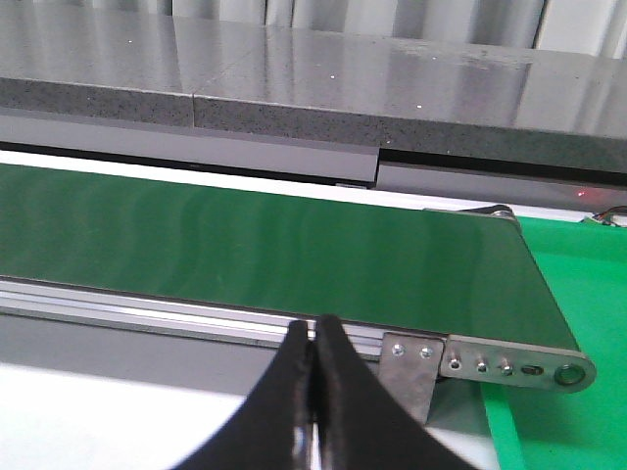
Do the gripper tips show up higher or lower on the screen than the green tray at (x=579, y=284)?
lower
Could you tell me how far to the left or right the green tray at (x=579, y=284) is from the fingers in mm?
242 right
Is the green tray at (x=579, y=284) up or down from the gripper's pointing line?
down
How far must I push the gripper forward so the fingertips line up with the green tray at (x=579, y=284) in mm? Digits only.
304
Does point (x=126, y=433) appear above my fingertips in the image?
no
